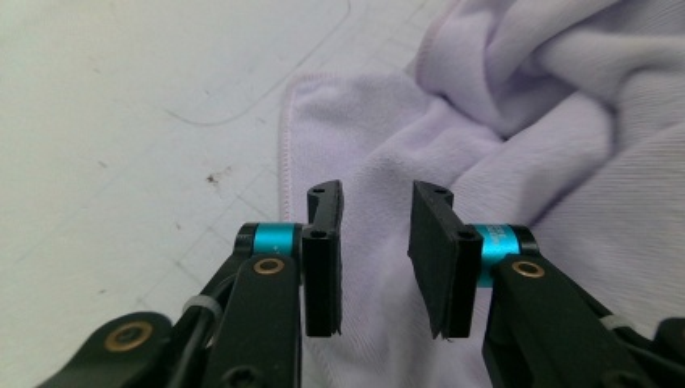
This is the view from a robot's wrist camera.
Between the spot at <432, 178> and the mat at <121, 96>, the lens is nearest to the spot at <432, 178>.
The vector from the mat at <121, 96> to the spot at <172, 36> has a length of 5.5 cm.
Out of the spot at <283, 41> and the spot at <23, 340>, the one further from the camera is the spot at <283, 41>.
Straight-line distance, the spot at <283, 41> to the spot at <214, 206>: 12.1 cm.
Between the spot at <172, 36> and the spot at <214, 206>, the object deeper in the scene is the spot at <172, 36>.
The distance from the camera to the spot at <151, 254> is 15.5 cm.
